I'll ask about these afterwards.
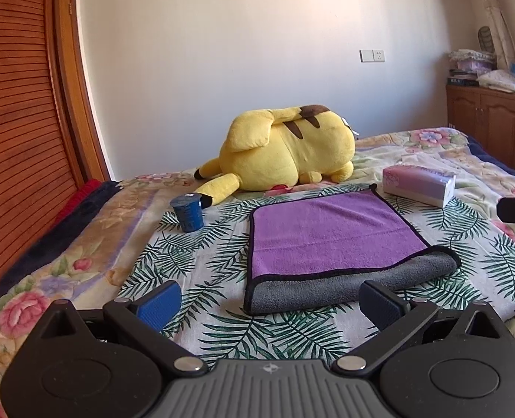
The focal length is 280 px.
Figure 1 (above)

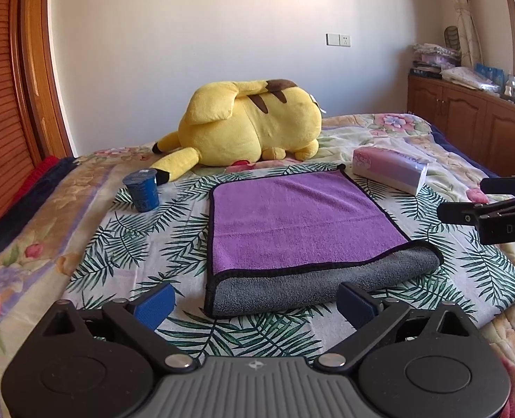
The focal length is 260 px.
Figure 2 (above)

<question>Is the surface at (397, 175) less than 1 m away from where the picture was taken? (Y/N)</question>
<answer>Y.</answer>
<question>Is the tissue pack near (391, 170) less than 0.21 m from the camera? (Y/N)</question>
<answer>N.</answer>
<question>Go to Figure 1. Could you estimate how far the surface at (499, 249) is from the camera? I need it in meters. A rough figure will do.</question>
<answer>0.32 m.</answer>
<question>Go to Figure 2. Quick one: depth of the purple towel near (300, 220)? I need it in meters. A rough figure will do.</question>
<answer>0.39 m.</answer>
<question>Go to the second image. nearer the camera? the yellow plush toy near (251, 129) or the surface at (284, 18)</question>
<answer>The yellow plush toy near (251, 129).</answer>
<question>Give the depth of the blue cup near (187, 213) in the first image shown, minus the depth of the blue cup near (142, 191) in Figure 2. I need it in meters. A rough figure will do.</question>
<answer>0.11 m.</answer>
